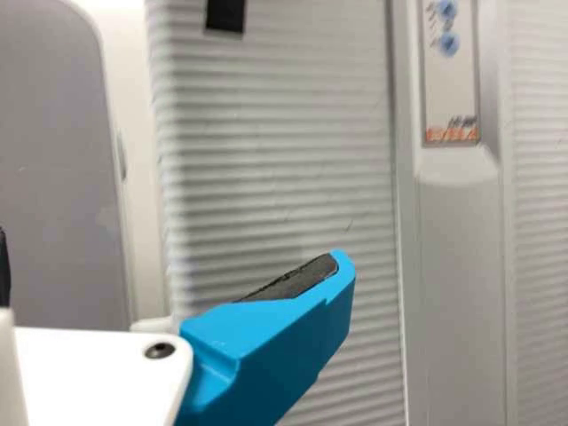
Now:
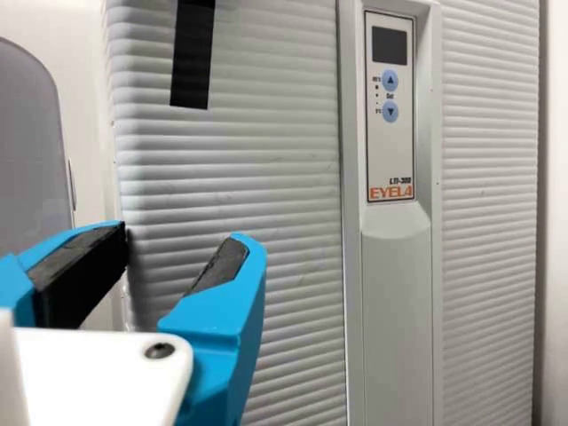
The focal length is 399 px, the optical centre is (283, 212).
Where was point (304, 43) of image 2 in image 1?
out of view
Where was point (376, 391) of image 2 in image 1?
[438, 358]
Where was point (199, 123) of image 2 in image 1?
[236, 54]
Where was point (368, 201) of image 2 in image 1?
[425, 143]
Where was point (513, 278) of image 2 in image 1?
out of view
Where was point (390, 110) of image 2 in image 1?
[449, 43]
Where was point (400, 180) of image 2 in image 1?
[462, 121]
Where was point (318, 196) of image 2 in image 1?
[366, 135]
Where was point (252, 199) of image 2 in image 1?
[294, 136]
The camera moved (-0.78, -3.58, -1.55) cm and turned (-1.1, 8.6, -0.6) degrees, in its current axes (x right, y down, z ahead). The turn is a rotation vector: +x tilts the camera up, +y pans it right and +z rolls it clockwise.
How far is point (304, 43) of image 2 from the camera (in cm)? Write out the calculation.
In image 1: out of view, so can't triangulate
Estimated depth ≈ 22.3 cm
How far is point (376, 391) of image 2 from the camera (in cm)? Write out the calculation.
In image 1: (438, 358)
Lens distortion: small
Corrected for the turn = (438, 358) rotated by (1.1, -8.6, 0.6) degrees = (370, 344)
Parallax in y = 344 - 391 = -47 px
Pixels from centre = 344 - 212 = 132 px
Depth = (focal length · move down - pixels from centre · move ahead) / parallax = (399 · (-3.58) - 132 · (-1.55)) / (-47) = (-1428.42 - (-204.6)) / (-47) = -1223.82 / (-47) = 26.0 cm
